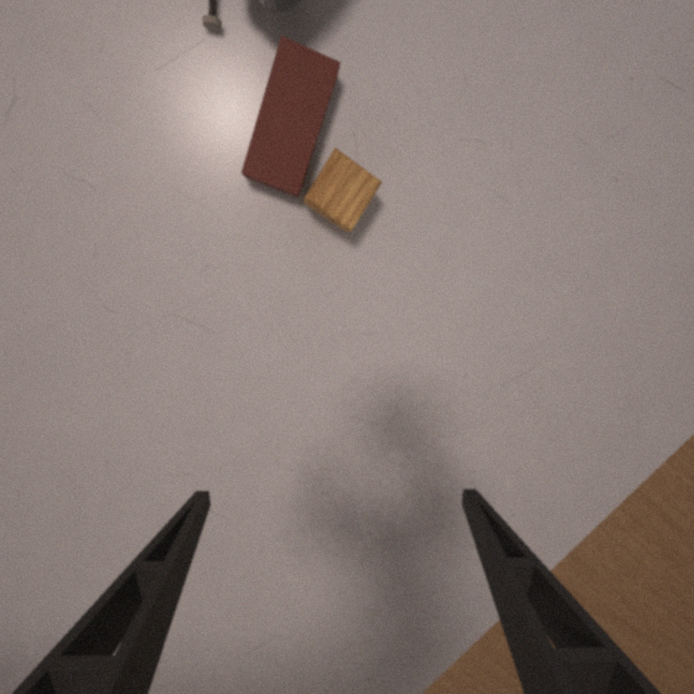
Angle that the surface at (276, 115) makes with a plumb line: 90 deg
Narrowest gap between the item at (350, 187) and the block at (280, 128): 5 mm
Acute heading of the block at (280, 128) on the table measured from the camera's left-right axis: 70 deg
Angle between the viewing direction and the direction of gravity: 15 deg
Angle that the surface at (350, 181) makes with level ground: 0 deg
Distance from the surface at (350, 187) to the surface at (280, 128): 60 mm
